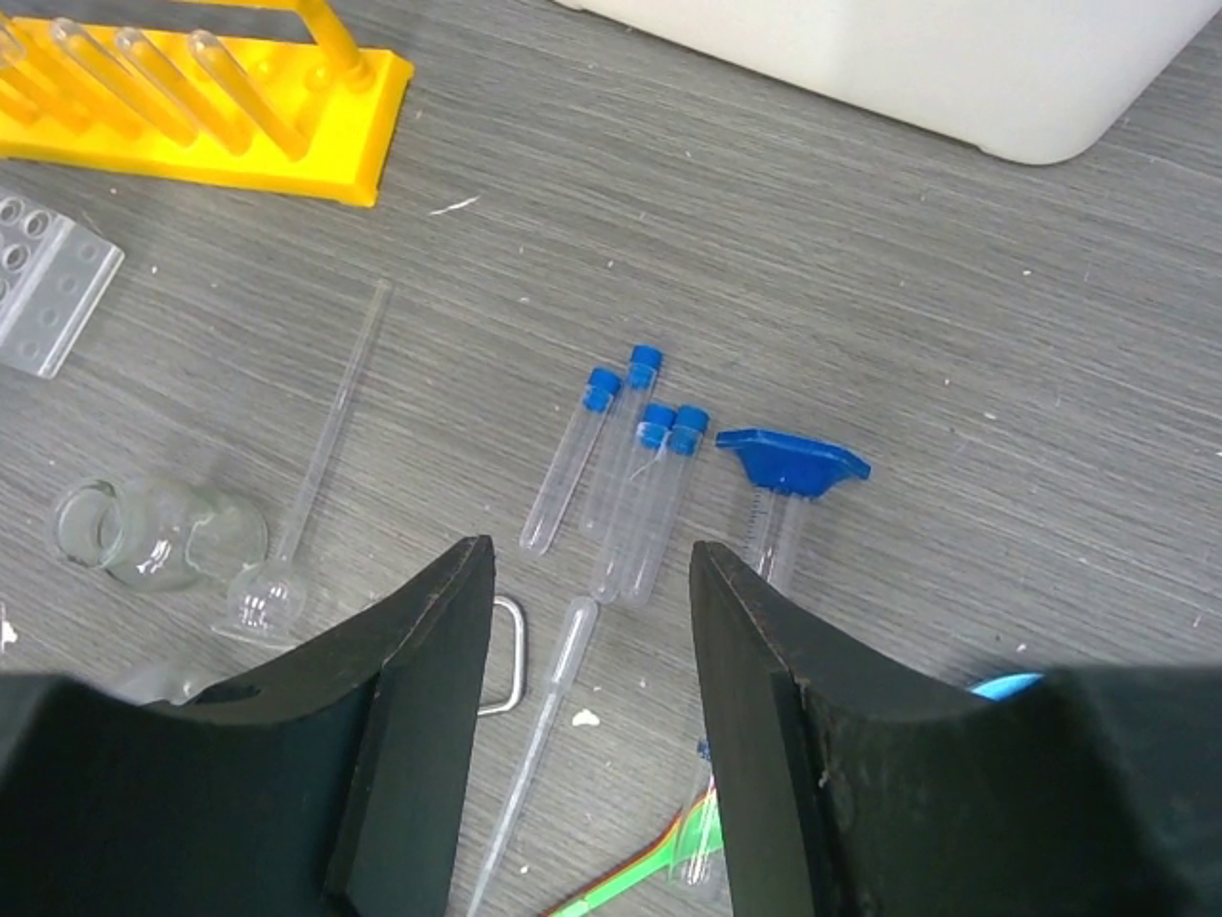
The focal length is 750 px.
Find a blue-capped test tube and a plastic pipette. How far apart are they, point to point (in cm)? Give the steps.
Blue-capped test tube: pixel (583, 428), depth ≈ 32.2 cm
Plastic pipette: pixel (583, 610), depth ≈ 30.6 cm
Gap across the image ≈ 7.5 cm
Depth gap = 32.2 - 30.6 = 1.6 cm
Straight-line distance = √(gap across the image² + depth gap²) = √(7.5² + 1.6²) = 7.7 cm
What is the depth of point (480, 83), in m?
0.369
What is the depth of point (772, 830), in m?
0.079
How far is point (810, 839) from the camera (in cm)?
6.7
